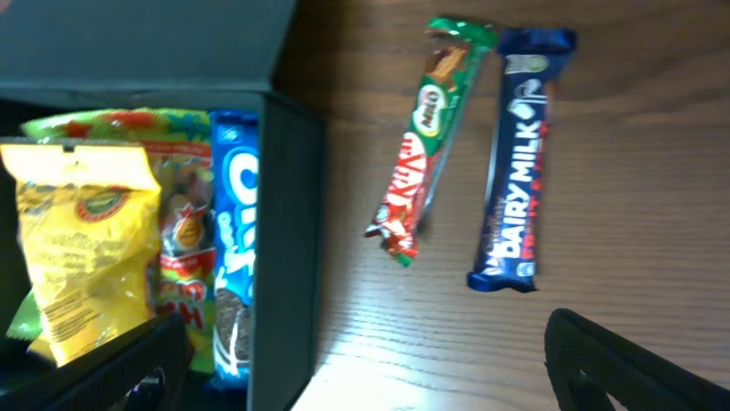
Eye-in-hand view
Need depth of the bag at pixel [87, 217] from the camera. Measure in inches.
It's 8.1 inches away.

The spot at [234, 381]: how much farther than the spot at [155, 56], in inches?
1.4 inches behind.

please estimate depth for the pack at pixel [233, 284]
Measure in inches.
Roughly 8.8 inches.

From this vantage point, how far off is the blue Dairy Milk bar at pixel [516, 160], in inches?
Around 7.7 inches.

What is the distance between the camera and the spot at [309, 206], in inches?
Maybe 9.1 inches.

